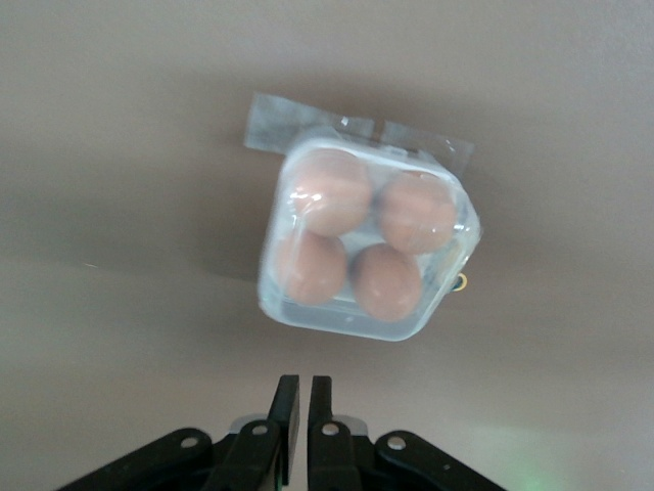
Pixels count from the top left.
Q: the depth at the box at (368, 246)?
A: about 22.3cm
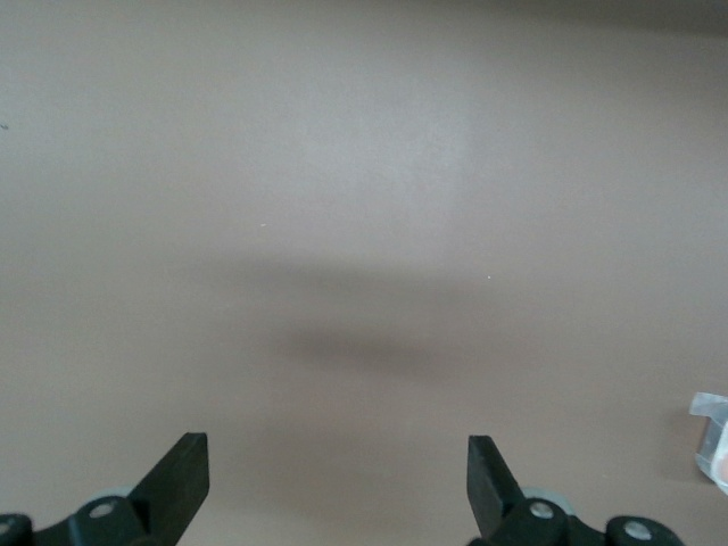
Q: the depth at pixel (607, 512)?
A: about 58.3cm
